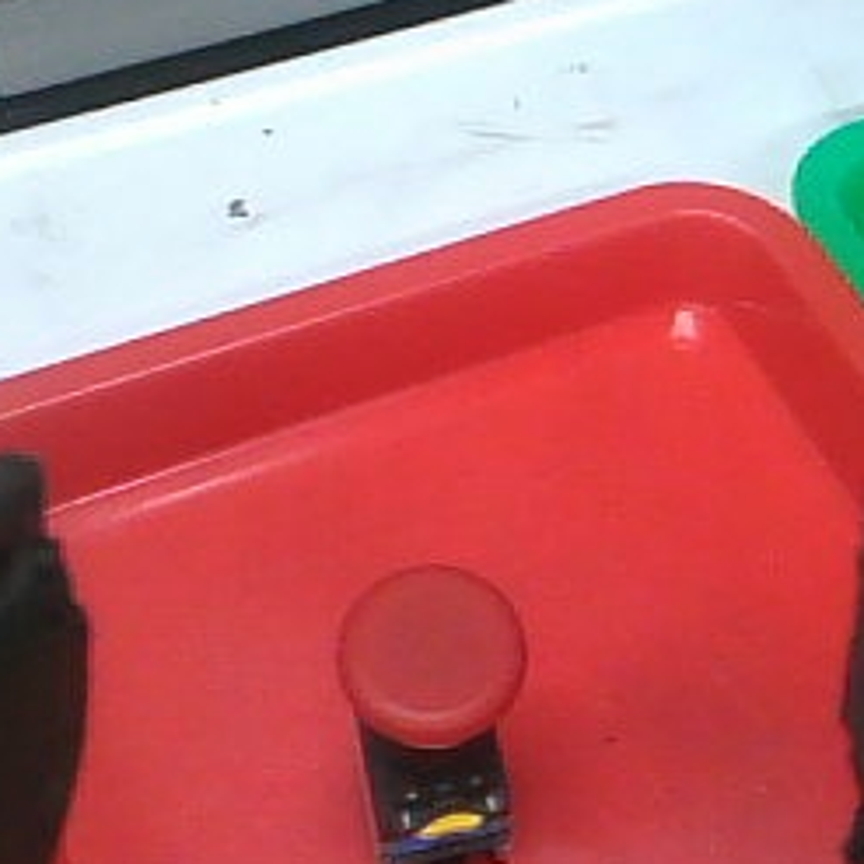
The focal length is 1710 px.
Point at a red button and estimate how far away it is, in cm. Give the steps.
Pixel: (428, 638)
Edge pixels: (341, 657), (522, 657)
Size in the image = 522 - 341 = 181 px
Physical size ≈ 3.6 cm
Depth = focal length * physical size / size in the image = 1710 * 3.6 / 181 = 34.0 cm
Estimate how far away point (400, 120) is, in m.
0.565
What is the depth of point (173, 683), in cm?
42.0
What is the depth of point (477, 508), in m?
0.457
